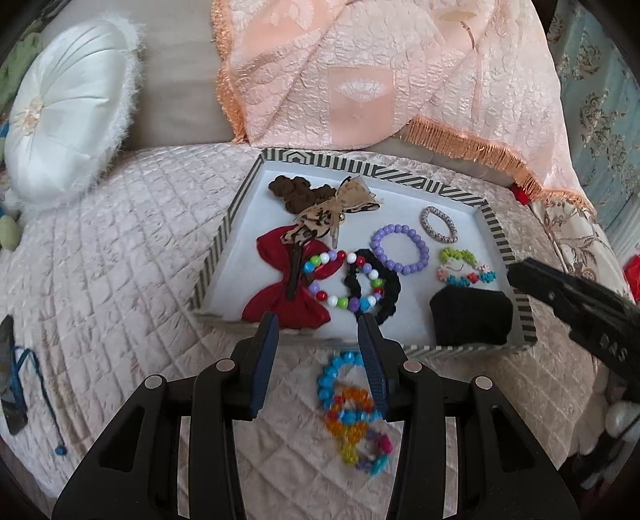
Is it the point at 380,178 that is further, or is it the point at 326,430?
the point at 380,178

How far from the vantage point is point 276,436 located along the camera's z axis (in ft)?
0.472

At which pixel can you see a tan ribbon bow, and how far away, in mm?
(332,210), 224 mm

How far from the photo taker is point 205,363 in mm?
169

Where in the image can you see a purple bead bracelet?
(400, 248)

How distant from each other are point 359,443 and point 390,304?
0.387 feet

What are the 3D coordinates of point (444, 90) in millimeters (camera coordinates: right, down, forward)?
(204, -275, 284)

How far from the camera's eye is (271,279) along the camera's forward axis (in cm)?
22.0

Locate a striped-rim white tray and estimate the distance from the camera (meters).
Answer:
[224,234], 0.213 meters

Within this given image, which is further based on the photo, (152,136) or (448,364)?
(152,136)

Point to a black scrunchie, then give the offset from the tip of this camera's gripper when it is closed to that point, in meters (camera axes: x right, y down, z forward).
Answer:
(390, 286), offset (0.067, -0.013, 0.087)

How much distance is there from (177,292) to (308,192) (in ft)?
0.560

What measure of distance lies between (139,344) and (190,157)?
307 mm

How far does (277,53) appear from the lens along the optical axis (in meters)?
0.253

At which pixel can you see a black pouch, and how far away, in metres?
(472, 316), 0.182 metres

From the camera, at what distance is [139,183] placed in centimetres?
28.7

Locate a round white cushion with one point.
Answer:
(68, 120)

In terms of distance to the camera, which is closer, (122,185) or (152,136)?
(122,185)

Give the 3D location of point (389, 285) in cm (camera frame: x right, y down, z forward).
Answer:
(6.6, 2.1, 21.8)

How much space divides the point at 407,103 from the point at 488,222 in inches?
8.47

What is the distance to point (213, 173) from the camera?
1.013 feet

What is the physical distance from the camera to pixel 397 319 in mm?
210

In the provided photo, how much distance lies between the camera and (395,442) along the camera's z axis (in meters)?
0.147
